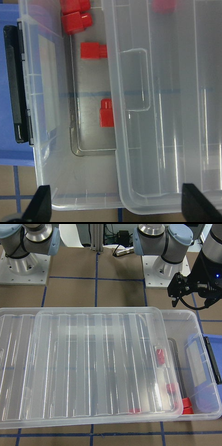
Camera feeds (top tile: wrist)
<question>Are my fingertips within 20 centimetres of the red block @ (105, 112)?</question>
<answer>no</answer>
